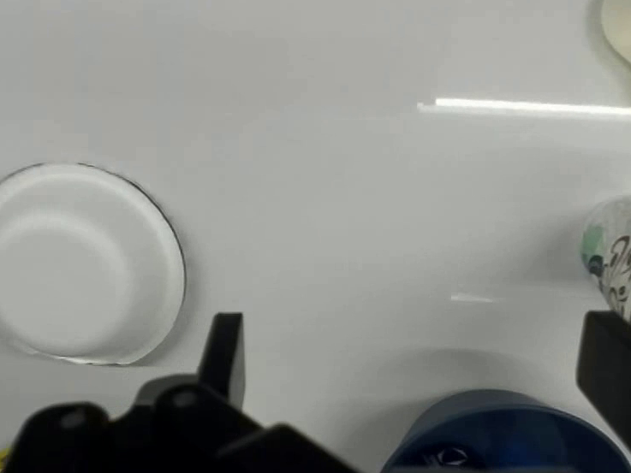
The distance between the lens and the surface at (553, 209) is 16.0 in.
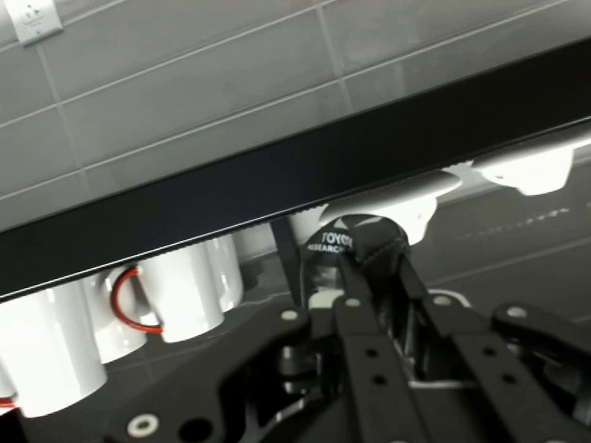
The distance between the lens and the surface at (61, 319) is 18.0 in.
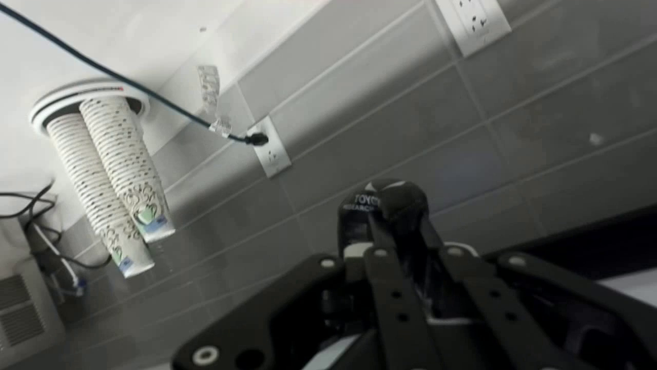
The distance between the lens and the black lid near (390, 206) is 6.2 in.
